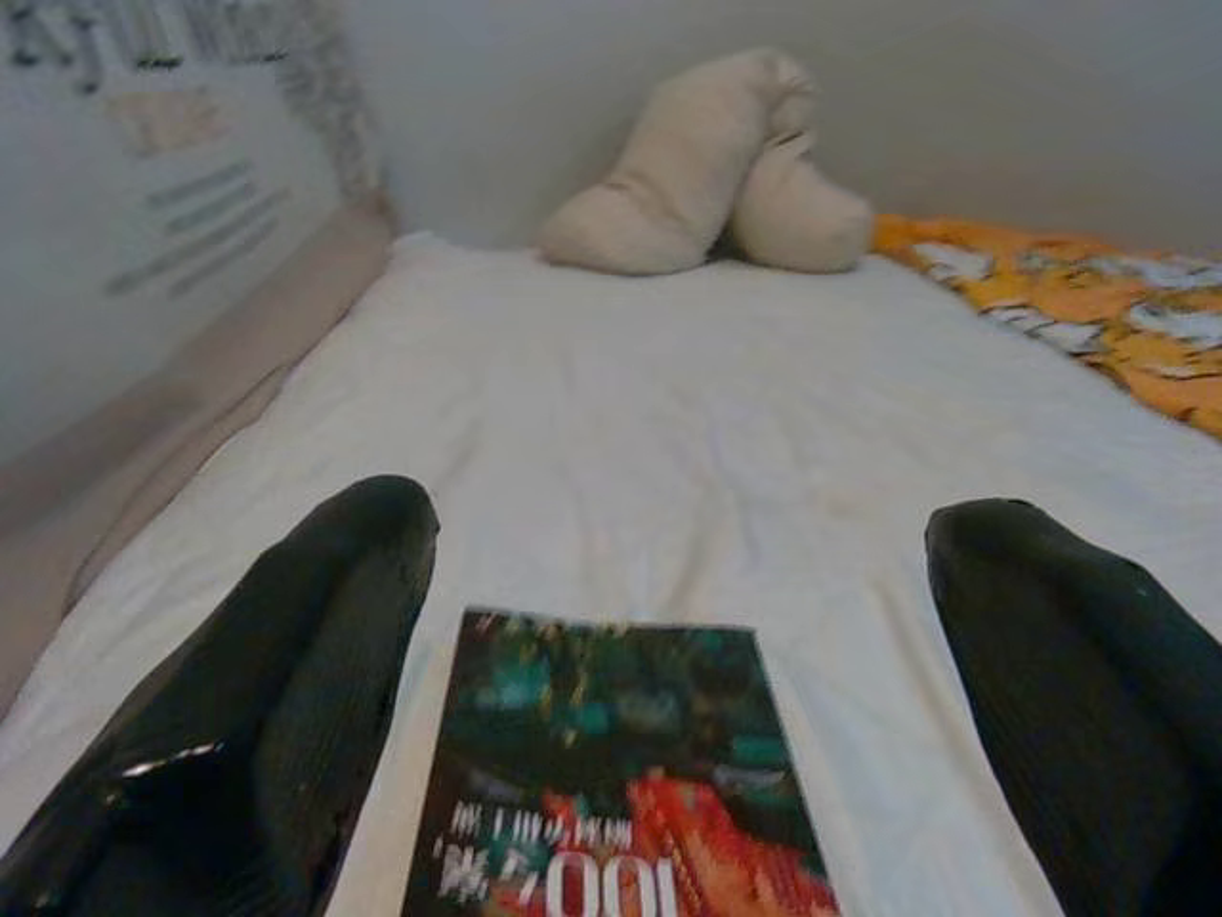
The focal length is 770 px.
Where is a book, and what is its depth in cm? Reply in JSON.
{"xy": [613, 778], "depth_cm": 30.1}
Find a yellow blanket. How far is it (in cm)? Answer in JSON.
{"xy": [1138, 316], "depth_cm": 95.1}
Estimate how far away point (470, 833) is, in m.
0.273
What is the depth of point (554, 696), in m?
0.338
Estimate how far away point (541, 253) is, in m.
1.084
